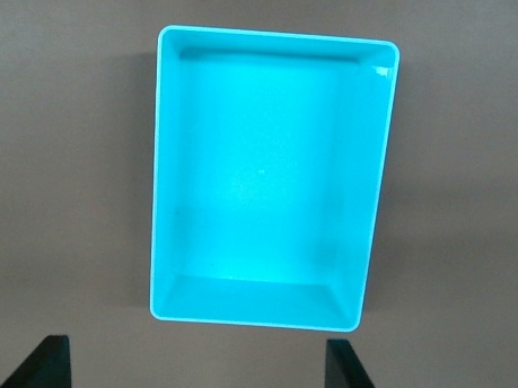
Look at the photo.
<question>Exercise: find the lateral displacement from the fingertips to the turquoise bin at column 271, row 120. (Unit: m) A rough figure will do.</question>
<answer>Probably 0.06 m to the right.</answer>
<question>Quick check: fingertips to the turquoise bin, along the approach axis, how far (m)? A rough figure will do.</question>
<answer>I'd say 0.38 m.</answer>
<question>Please report the up or down distance, in the wrist camera image, between the gripper's pointing line and the turquoise bin. (Unit: m) A rough figure will do.</question>
<answer>Shift 0.10 m up to line up.</answer>
